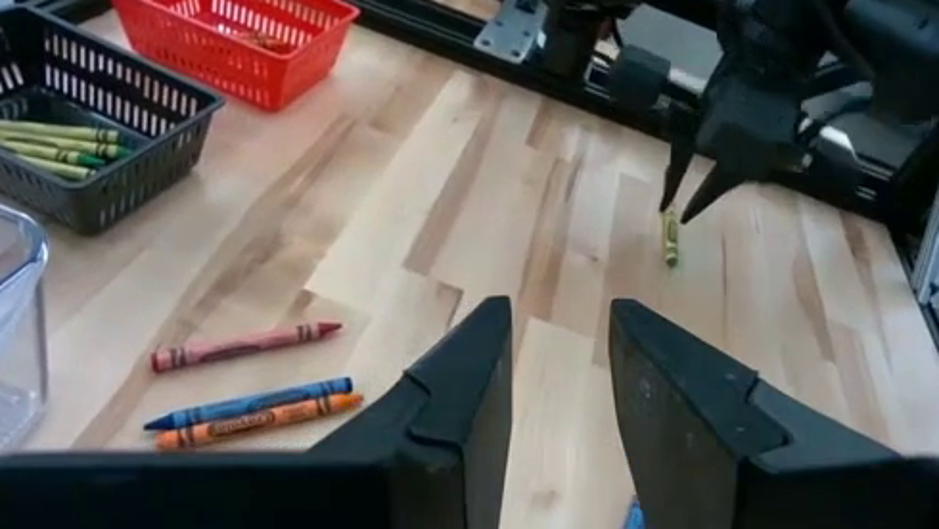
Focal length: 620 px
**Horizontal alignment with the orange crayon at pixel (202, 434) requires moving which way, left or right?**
Left.

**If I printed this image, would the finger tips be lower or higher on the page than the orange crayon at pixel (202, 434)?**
Higher.

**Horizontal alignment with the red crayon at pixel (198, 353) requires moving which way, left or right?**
Left.

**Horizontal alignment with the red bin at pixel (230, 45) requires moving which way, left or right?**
Left.

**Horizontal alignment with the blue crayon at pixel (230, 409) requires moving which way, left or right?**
Left.

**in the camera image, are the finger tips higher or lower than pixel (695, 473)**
Higher.

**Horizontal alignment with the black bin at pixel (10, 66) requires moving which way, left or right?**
Left.

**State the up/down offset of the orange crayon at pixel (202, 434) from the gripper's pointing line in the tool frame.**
Down 13.0 cm.

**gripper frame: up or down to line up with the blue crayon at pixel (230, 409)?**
Down.

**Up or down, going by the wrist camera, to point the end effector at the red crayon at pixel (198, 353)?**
Down.

